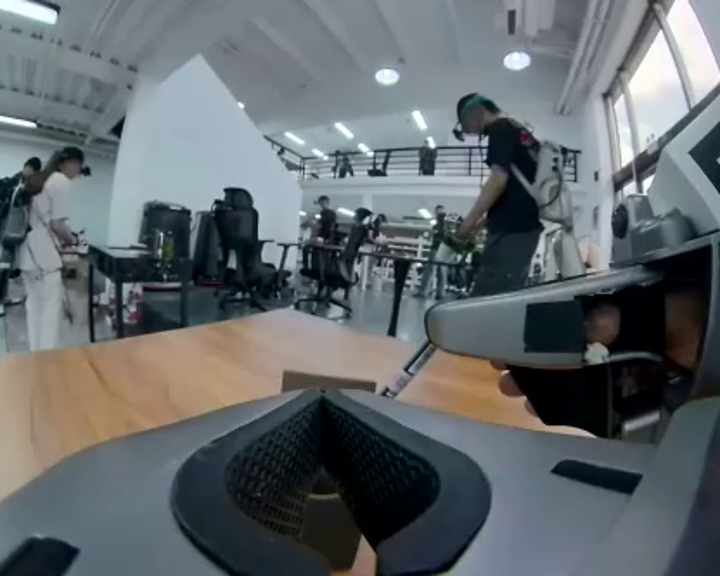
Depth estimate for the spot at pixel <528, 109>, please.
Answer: 5.08 m.
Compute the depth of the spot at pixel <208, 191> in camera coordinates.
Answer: 3.17 m.
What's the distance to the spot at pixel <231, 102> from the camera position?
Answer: 3.33 m.
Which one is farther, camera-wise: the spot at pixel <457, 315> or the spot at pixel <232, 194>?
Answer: The spot at pixel <232, 194>.
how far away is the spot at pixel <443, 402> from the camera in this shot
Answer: 0.50 m.
